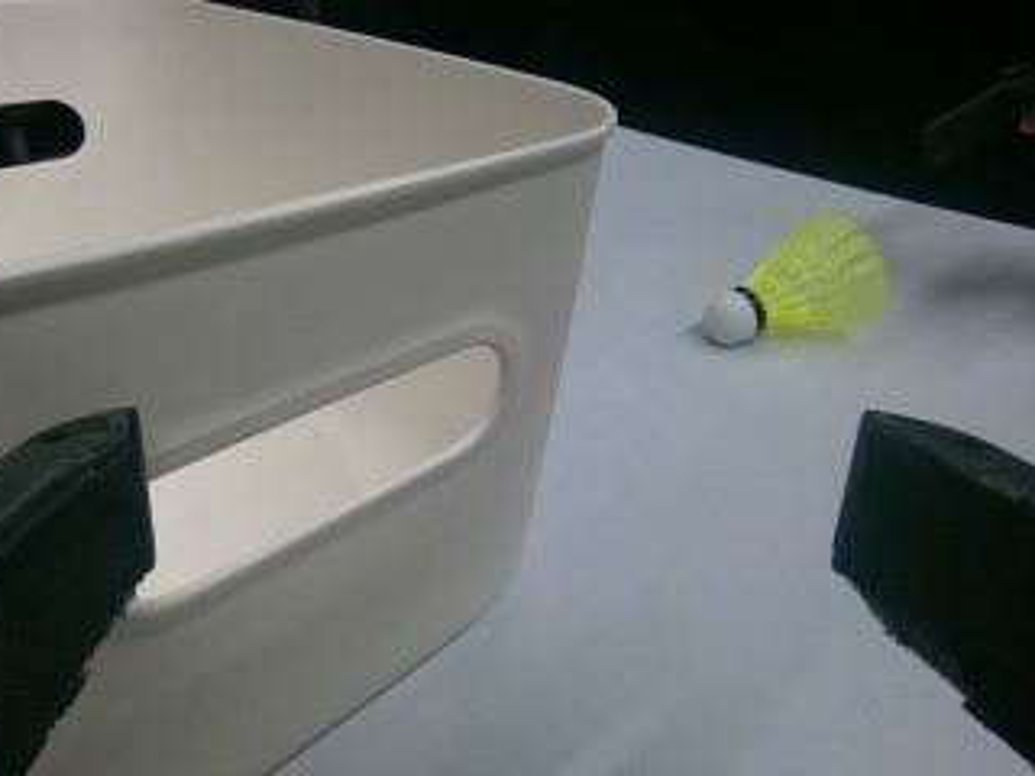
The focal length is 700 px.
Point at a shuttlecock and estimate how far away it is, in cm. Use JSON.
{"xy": [806, 282], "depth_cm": 35.8}
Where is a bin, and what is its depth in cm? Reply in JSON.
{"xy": [231, 354], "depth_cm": 11.0}
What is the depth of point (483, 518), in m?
0.190
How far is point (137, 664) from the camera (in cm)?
12.4
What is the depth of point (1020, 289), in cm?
43.8
